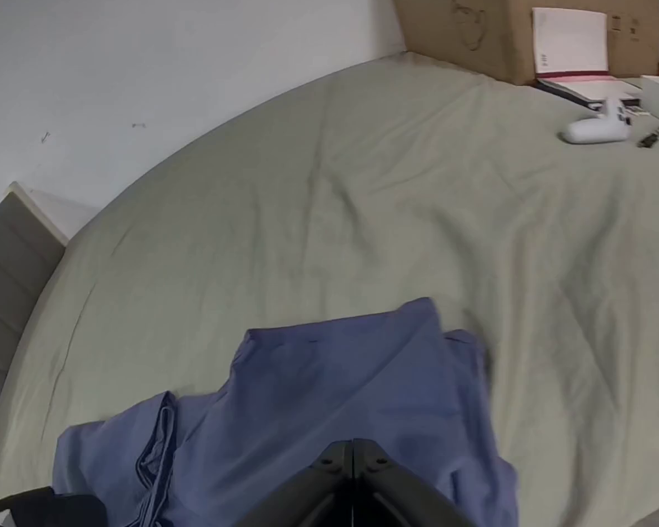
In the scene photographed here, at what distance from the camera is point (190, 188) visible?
0.62 m

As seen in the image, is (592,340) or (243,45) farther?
(243,45)

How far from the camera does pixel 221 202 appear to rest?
0.50 meters

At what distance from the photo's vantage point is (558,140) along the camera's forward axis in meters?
0.32

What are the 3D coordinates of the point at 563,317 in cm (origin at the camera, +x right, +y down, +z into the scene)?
(16.3, 3.2, 17.8)

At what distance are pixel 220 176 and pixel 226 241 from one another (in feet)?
0.81

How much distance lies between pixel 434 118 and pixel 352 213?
0.786 feet

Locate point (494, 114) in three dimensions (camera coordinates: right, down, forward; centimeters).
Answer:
(23.9, -23.4, 40.5)

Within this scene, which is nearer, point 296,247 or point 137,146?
point 296,247

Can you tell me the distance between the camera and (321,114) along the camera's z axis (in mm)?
625

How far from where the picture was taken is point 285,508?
58 mm

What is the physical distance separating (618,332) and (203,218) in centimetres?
53.2

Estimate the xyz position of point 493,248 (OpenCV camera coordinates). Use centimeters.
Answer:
(13.5, -1.6, 24.0)

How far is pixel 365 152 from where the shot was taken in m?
0.43

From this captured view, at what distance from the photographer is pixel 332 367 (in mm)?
188

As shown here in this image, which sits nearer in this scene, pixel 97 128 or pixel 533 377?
pixel 533 377

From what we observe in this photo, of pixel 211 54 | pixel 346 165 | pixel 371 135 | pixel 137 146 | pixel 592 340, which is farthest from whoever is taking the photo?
pixel 137 146

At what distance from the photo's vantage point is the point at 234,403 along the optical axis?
0.685ft

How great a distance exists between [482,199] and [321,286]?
0.589ft

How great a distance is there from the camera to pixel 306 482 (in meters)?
0.07

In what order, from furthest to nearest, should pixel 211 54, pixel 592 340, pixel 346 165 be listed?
pixel 211 54, pixel 346 165, pixel 592 340

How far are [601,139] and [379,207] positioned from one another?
1.036ft

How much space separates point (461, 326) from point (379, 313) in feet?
0.20
